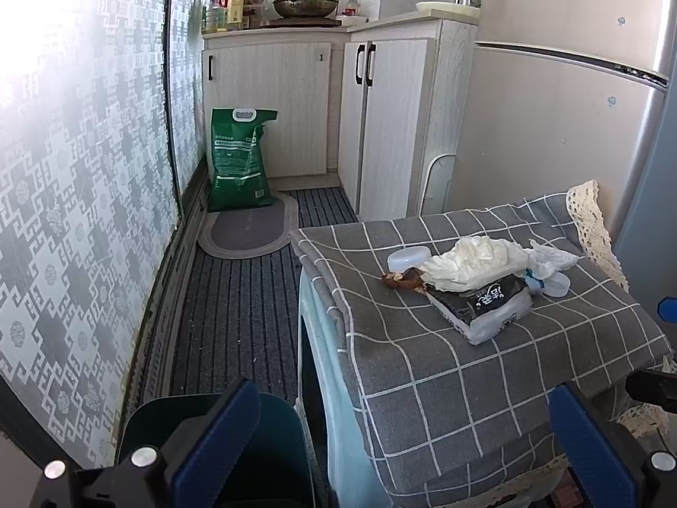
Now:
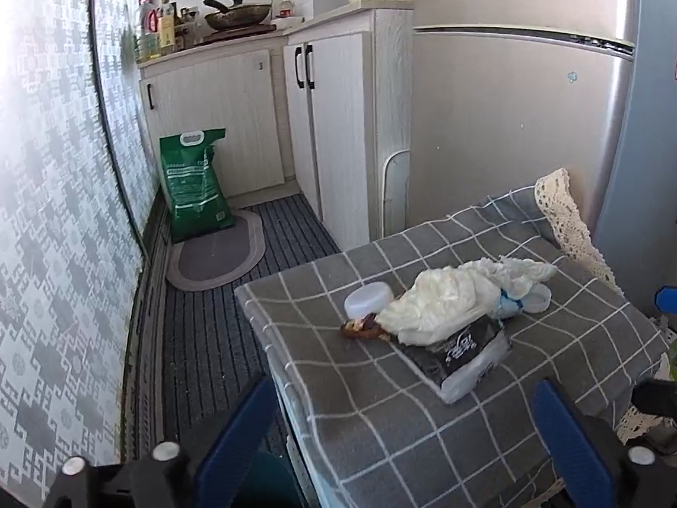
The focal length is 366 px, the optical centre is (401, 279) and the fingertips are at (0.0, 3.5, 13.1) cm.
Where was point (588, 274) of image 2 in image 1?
[605, 276]
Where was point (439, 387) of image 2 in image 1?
[468, 326]
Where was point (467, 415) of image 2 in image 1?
[487, 360]
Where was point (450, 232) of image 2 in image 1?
[486, 222]
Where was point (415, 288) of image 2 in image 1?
[455, 249]
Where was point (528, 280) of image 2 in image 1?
[552, 266]
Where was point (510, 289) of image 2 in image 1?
[535, 270]
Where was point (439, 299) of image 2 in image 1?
[475, 258]
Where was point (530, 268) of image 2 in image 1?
[554, 255]
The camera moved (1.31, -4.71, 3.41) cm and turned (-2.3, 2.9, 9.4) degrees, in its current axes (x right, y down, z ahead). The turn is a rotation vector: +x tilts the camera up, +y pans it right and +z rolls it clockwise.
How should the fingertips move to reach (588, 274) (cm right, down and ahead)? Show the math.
Match in image 1: (605, 276)
Lens distortion: too large to triangulate
Depth by eye: about 31.7 cm
Right of the camera: about 17.9 cm
Down from the camera: about -0.4 cm
Offset = (right, down, depth) - fingertips = (17.9, -0.4, 31.7) - (0.0, 3.5, 13.1) = (17.9, -3.9, 18.6) cm
Would the fingertips close on that exact spot? no
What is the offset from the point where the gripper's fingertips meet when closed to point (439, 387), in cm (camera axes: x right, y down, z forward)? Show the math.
Match in image 1: (468, 326)
Lens distortion: small
With the camera's turn undone = (468, 326) rotated by (2.3, -2.9, -9.4) degrees = (454, 301)
Shift in y = 301 - 387 = -86 px
Pixels from centre = 301 - 279 = 22 px
Depth = (focal length * move down - pixels from centre * move ahead) / shift = (366 * (-4.71) - 22 * 3.41) / (-86) = (-1723.86 - 75.02) / (-86) = -1798.88 / (-86) = 20.9 cm
Right of the camera: about 2.3 cm
Down from the camera: about 6.4 cm
Offset = (right, down, depth) - fingertips = (2.3, 6.4, 20.9) - (0.0, 3.5, 13.1) = (2.3, 2.9, 7.8) cm
Would the fingertips close on that exact spot? no
